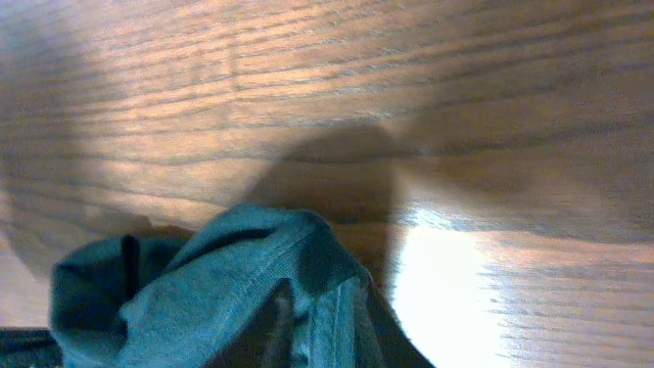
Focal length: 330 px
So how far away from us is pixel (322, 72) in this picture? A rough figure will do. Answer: 14 cm.
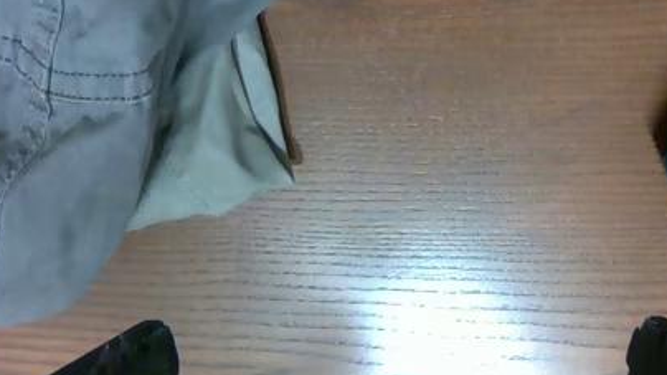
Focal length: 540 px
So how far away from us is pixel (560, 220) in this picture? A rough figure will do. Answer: 25 cm.
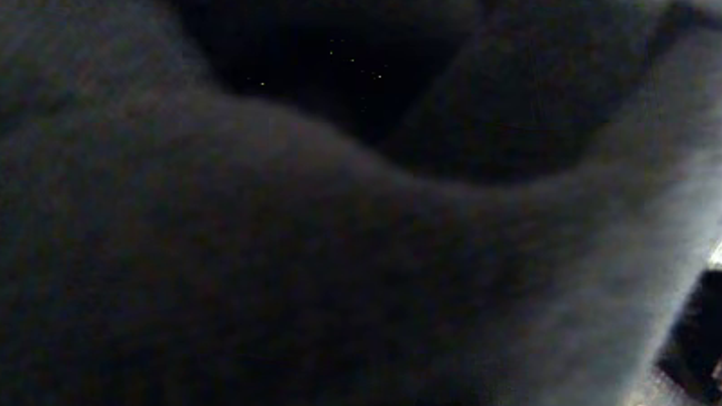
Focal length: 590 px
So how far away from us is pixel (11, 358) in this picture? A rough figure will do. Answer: 5 cm.
